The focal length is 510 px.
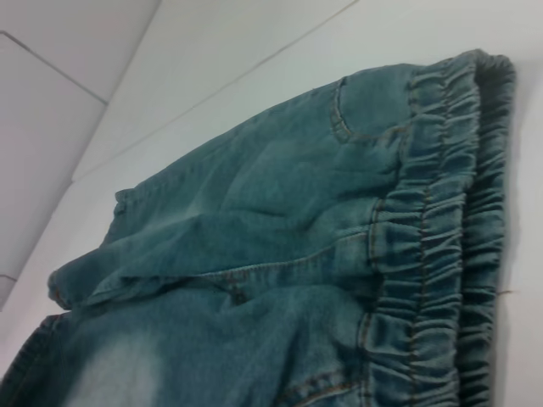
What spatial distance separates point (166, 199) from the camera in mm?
547

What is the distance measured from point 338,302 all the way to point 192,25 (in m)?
0.750

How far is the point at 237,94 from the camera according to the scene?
1.876 ft

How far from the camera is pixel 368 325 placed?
243mm

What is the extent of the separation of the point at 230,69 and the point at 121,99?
448 mm

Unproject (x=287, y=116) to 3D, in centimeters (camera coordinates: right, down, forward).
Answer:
(0.9, -7.1, 40.9)

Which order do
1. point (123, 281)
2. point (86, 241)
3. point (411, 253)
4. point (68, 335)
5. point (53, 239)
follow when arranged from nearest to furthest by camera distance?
point (411, 253)
point (123, 281)
point (68, 335)
point (86, 241)
point (53, 239)

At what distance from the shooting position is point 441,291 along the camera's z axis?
0.230 metres

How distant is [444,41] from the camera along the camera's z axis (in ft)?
1.128

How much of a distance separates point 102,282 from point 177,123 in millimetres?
267

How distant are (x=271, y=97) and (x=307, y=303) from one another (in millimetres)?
280

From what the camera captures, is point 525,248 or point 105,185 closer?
point 525,248

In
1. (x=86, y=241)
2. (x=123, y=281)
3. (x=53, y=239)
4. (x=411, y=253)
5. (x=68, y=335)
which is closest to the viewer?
(x=411, y=253)

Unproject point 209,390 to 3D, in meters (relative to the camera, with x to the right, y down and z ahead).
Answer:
(-0.042, 0.115, 0.321)

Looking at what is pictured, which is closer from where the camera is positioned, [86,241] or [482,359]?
[482,359]

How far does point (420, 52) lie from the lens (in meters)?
0.357

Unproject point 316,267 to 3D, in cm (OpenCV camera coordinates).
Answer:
(2.3, 3.6, 29.3)

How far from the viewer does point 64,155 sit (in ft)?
3.239

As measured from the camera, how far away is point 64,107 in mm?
999

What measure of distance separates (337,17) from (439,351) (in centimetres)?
35.6

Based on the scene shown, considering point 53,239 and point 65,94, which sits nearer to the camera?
point 53,239

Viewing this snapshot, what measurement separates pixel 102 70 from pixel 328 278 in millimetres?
928

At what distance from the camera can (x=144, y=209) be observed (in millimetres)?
582
